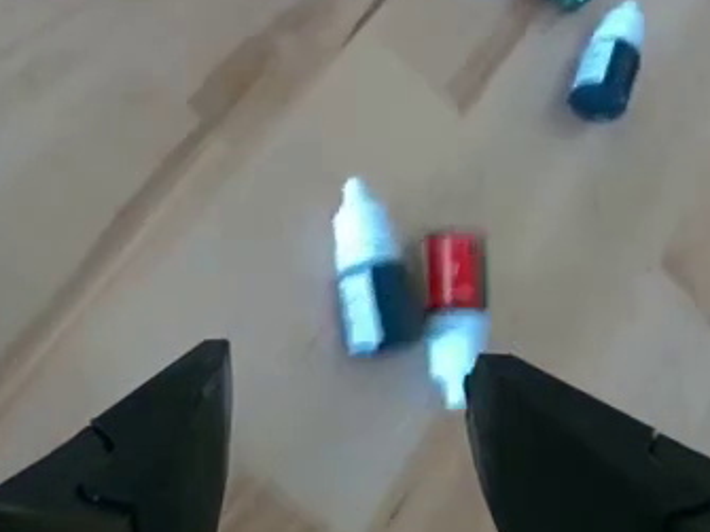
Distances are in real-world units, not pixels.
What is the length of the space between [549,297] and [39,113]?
179 millimetres

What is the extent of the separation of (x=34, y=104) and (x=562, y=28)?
0.207 metres

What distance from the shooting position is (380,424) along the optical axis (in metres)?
0.211

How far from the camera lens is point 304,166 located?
0.710 ft

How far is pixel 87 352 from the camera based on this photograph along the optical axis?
0.573 feet

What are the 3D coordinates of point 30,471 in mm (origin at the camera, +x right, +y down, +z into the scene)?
(-31, 19, 62)

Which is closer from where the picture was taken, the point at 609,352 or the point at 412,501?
the point at 412,501

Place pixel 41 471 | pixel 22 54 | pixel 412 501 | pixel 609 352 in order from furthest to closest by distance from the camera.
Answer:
pixel 609 352
pixel 412 501
pixel 22 54
pixel 41 471

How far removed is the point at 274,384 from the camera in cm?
19.7

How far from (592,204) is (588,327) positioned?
0.049 metres

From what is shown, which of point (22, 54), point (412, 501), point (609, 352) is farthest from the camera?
point (609, 352)

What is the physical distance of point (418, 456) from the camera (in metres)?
0.214

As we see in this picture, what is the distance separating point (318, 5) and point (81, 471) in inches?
7.93

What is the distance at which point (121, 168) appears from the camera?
189 millimetres

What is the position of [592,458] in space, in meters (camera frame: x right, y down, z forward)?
(0.025, 0.020, 0.075)

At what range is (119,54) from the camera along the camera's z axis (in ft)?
0.640

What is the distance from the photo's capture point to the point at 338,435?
0.667ft

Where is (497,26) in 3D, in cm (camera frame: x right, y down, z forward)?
(5.4, -9.2, 26.8)

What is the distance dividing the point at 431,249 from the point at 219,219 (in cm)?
6.4

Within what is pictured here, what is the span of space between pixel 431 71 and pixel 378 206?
6.7 centimetres

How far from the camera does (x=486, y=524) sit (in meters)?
0.221

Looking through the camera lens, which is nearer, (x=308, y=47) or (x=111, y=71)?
(x=111, y=71)
